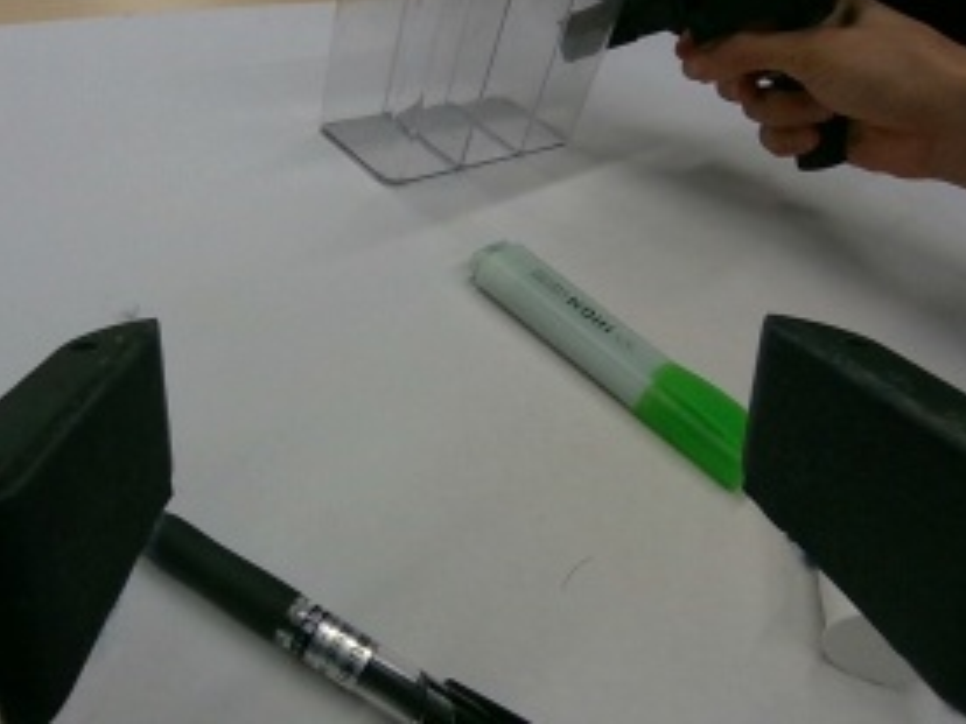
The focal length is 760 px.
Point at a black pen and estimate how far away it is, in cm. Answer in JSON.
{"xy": [225, 578], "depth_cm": 17.1}
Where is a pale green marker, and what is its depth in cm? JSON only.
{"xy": [691, 414], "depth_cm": 23.8}
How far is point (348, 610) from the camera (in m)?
0.179
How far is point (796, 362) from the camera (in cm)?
8.9
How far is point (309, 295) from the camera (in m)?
0.266
